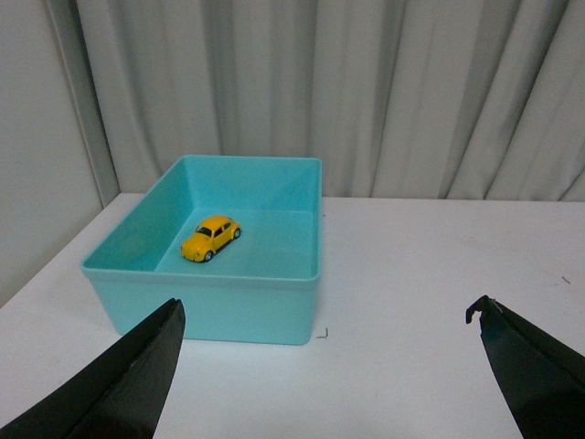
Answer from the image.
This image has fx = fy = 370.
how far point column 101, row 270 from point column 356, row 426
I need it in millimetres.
279mm
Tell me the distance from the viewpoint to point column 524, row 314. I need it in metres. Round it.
0.45m
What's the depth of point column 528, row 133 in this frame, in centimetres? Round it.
60cm
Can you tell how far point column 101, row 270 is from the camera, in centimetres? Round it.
35cm
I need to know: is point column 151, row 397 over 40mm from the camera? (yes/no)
Yes
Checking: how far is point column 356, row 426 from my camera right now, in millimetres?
327mm
